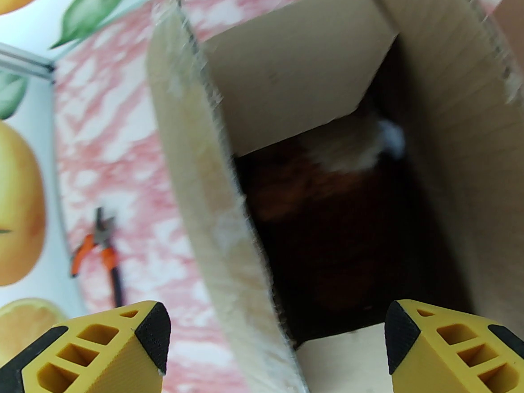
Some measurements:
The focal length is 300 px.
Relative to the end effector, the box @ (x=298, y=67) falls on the right.
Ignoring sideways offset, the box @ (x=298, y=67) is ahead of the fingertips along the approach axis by 0.086 m.
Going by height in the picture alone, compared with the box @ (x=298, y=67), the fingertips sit lower.
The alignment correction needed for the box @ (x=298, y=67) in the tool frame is 0.020 m to the right and 0.063 m up.
